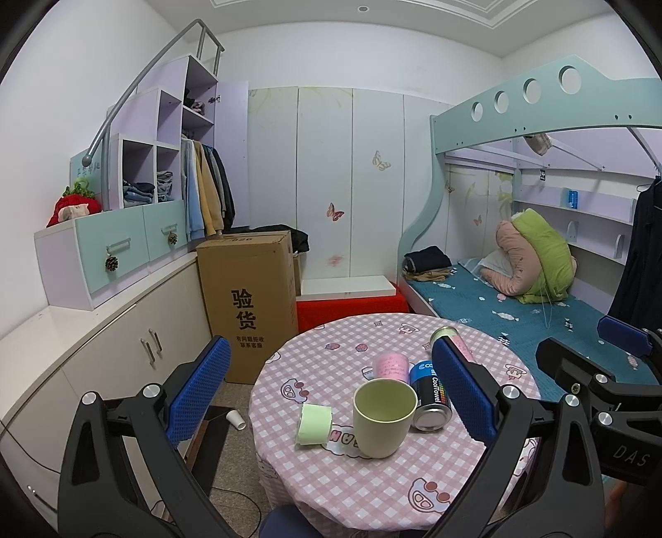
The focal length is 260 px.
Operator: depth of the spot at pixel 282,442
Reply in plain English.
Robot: Its depth is about 0.31 m.
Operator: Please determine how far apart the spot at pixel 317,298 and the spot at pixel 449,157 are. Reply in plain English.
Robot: The distance is about 1.48 m.
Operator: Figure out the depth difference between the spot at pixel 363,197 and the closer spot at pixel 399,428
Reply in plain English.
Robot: About 1.57 m further away.
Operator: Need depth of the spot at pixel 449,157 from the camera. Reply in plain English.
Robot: Looks like 1.72 m.
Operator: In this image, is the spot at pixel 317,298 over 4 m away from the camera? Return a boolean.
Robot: False
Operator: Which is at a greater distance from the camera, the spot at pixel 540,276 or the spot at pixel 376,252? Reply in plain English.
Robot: I'd go with the spot at pixel 376,252.
